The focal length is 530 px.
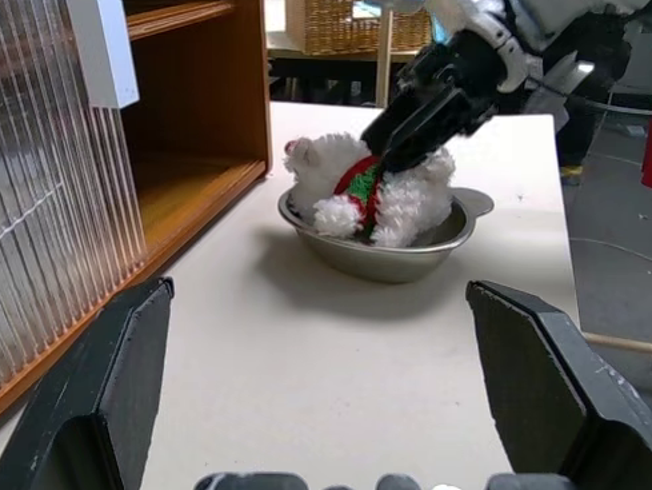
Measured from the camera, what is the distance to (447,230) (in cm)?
36.8

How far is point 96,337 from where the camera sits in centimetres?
7.6

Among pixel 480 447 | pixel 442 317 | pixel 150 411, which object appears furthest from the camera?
pixel 442 317

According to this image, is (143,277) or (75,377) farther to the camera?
(143,277)

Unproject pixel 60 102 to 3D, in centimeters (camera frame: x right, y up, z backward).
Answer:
(-13.0, 7.0, -25.1)

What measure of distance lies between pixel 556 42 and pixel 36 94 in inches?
12.82

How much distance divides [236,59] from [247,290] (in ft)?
0.764

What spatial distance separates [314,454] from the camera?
0.770ft

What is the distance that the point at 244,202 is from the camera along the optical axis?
0.491 meters

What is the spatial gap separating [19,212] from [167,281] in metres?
0.175

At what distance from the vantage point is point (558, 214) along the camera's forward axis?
45.7 cm

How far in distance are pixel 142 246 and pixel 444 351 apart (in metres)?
0.197

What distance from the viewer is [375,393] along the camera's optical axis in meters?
0.270

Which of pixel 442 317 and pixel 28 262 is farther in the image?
pixel 442 317

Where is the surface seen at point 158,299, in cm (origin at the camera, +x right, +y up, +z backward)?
(-3.1, -1.0, -9.5)

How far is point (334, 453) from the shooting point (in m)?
0.235

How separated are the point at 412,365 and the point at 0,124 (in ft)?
0.770

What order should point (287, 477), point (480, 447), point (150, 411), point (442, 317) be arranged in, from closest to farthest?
point (287, 477) → point (150, 411) → point (480, 447) → point (442, 317)

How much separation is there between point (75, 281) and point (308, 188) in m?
0.177

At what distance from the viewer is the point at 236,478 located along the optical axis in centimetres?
6.1

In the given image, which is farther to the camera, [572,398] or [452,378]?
[452,378]

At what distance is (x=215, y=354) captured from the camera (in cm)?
29.7

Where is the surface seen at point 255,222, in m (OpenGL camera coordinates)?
(-0.061, 0.019, -0.453)
